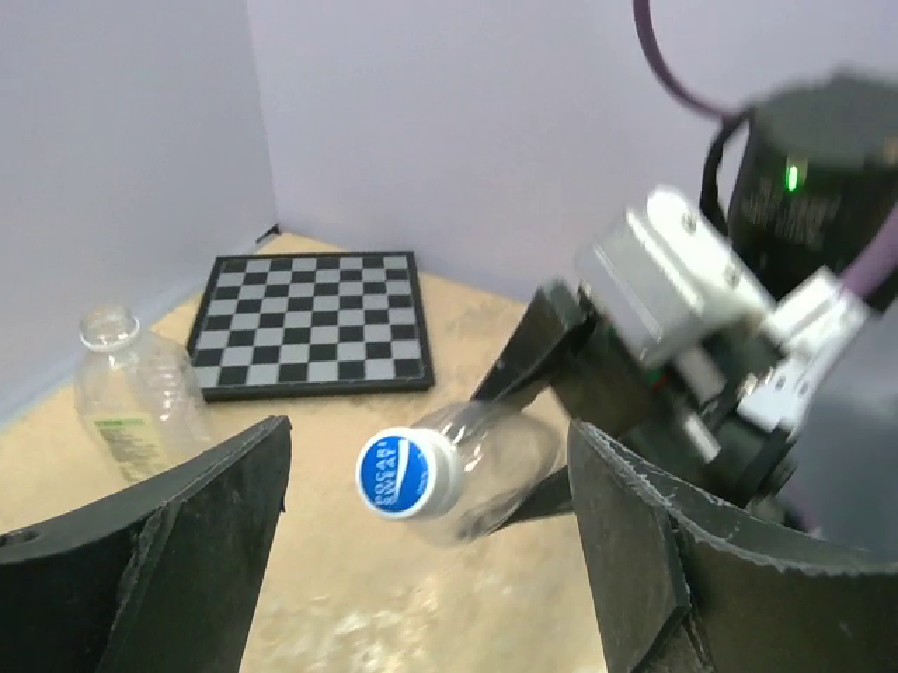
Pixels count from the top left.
The vertical direction in the picture that takes the checkerboard @ (291, 325) to the small bottle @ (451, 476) is down.
Given the location of the white cap @ (410, 470), the move that brings the small bottle @ (451, 476) there in camera terms is 0.013 metres to the left, 0.005 metres up and 0.013 metres back.
In the frame, the small bottle relative to the checkerboard @ (291, 325) is on the right.
